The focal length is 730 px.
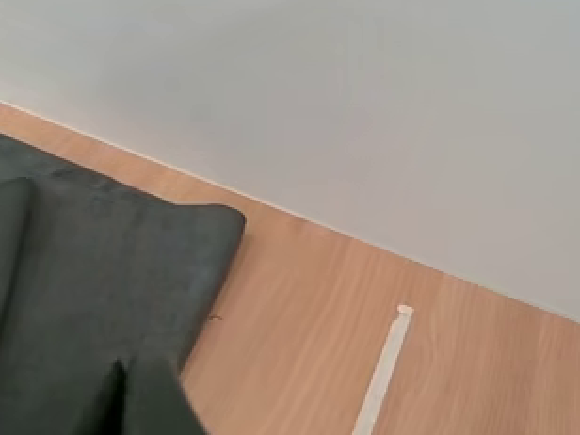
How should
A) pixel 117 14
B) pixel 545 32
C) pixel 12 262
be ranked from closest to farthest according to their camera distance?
pixel 545 32 → pixel 12 262 → pixel 117 14

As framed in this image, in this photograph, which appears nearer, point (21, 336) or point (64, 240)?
point (21, 336)

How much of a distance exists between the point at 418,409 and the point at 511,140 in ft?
0.673

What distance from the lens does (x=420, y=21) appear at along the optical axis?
1.708ft

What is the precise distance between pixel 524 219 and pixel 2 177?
0.437m

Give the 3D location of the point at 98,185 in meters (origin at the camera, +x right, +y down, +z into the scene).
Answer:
(-0.171, -0.029, 0.638)

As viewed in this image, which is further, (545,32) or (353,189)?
(353,189)

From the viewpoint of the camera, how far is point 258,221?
647 millimetres

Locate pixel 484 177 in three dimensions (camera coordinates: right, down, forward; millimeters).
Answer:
(148, -31, 576)

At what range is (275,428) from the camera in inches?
19.23

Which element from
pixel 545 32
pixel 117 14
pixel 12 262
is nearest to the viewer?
pixel 545 32

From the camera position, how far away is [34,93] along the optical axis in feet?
2.271

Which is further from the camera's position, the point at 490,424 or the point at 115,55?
the point at 115,55

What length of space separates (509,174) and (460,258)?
93 mm

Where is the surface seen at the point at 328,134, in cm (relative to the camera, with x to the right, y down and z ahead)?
(3.0, -6.8, 60.3)

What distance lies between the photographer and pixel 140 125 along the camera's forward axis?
0.667 m

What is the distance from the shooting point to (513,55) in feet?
1.683

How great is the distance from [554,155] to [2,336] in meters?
0.414

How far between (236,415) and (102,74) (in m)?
0.334

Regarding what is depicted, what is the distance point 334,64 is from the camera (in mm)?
563

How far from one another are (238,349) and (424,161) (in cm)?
20.7

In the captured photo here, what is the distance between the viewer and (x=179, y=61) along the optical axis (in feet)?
2.002

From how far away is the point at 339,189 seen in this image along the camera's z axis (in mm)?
630
